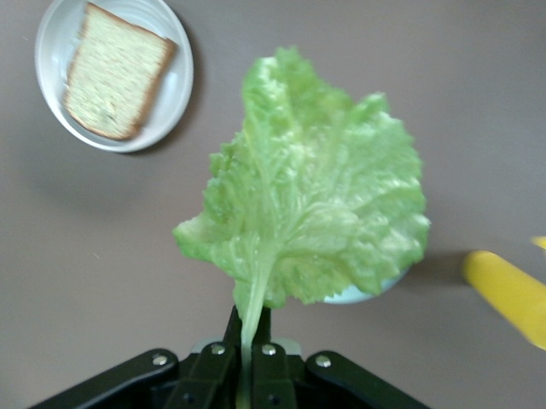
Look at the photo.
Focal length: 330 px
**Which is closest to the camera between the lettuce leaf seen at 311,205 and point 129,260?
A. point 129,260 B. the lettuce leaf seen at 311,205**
B

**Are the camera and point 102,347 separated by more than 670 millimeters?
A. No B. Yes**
A

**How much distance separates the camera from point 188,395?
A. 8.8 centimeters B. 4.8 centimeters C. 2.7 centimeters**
A

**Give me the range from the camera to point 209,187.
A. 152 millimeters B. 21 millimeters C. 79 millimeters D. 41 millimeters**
A

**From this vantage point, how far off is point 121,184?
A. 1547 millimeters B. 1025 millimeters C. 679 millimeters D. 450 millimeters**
D

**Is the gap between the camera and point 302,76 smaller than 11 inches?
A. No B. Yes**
B

